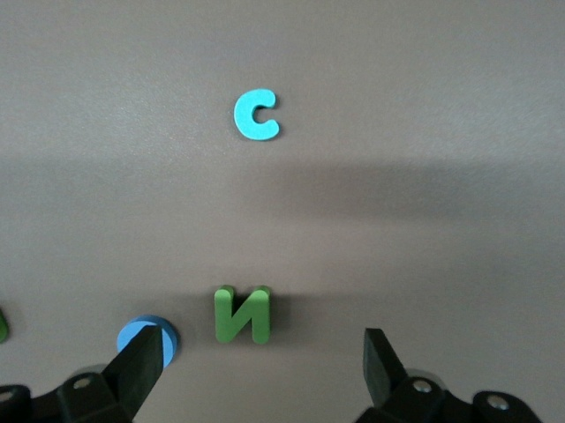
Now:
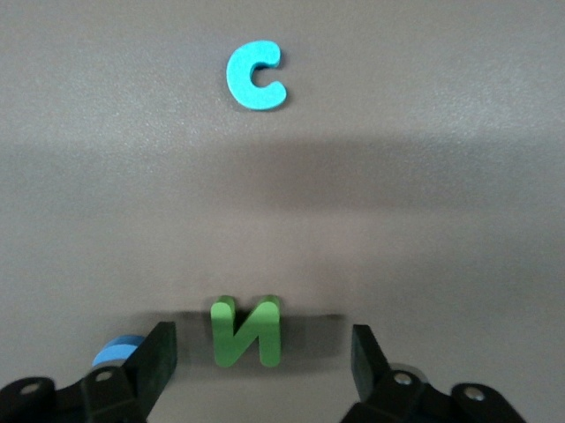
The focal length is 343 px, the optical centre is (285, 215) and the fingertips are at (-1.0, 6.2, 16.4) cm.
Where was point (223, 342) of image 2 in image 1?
[223, 322]
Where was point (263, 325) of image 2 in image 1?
[256, 310]
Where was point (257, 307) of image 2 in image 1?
[251, 294]
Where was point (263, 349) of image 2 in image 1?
[255, 330]
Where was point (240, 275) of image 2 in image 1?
[239, 268]
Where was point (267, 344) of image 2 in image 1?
[258, 325]
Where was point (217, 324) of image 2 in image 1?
[219, 306]
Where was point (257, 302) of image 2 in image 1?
[252, 290]
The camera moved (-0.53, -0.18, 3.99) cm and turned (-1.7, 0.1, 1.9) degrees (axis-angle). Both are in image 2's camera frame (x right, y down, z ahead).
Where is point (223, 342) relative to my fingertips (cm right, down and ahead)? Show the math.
Same point in image 1: (223, 322)
Lens distortion: small
Without the rotation = (223, 322) rotated by (1.7, -0.1, -1.9) degrees = (226, 313)
Parallax in y = 313 - 342 = -29 px
Pixels from centre = 313 - 215 = 98 px
Depth = (focal length * move down - pixels from centre * move ahead) / parallax = (343 * (-0.18) - 98 * 3.99) / (-29) = (-61.74 - 391.02) / (-29) = -452.76 / (-29) = 15.6 cm
Right of the camera = (x - centre x) * depth / focal length = (223 - 285) * 15.6 / 343 = -2.8 cm
Down from the camera = (y - centre y) * depth / focal length = (342 - 215) * 15.6 / 343 = 5.8 cm
From the fingertips = (right, down, depth) - fingertips = (-2.8, 5.8, 15.6) - (-1.0, 6.2, 16.4) = (-1.8, -0.4, -0.8) cm
Between the fingers? yes
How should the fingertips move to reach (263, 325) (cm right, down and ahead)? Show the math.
Same point in image 1: (256, 310)
Lens distortion: small
Without the rotation = (256, 310) rotated by (1.7, -0.1, -1.9) degrees = (259, 300)
Parallax in y = 300 - 325 = -25 px
Pixels from centre = 300 - 215 = 85 px
Depth = (focal length * move down - pixels from centre * move ahead) / parallax = (343 * (-0.18) - 85 * 3.99) / (-25) = (-61.74 - 339.15) / (-25) = -400.89 / (-25) = 16.0 cm
Right of the camera = (x - centre x) * depth / focal length = (263 - 285) * 16.0 / 343 = -1.0 cm
Down from the camera = (y - centre y) * depth / focal length = (325 - 215) * 16.0 / 343 = 5.1 cm
From the fingertips = (right, down, depth) - fingertips = (-1.0, 5.1, 16.0) - (-1.0, 6.2, 16.4) = (0.0, -1.1, -0.4) cm
Between the fingers? maybe
